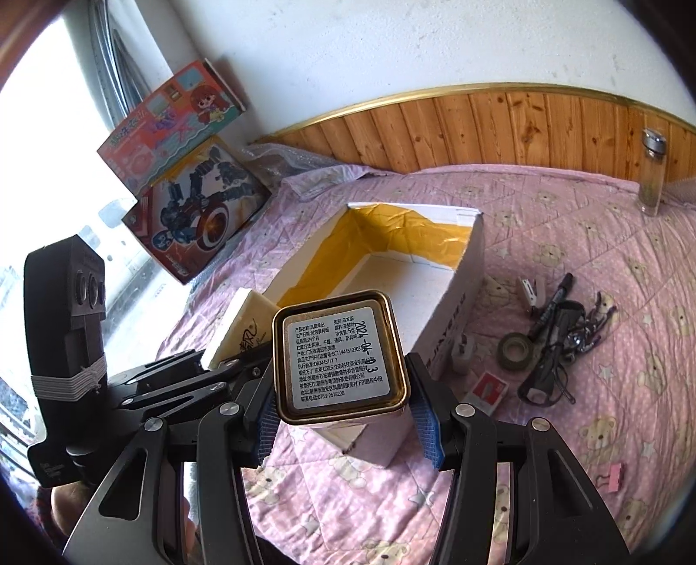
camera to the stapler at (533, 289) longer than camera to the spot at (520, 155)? No
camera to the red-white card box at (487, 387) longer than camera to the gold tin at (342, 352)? Yes
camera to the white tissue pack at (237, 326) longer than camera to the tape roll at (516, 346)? No
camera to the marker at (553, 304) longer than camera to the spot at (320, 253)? No
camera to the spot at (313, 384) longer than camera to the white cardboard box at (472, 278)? No
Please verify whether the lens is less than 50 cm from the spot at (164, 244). No
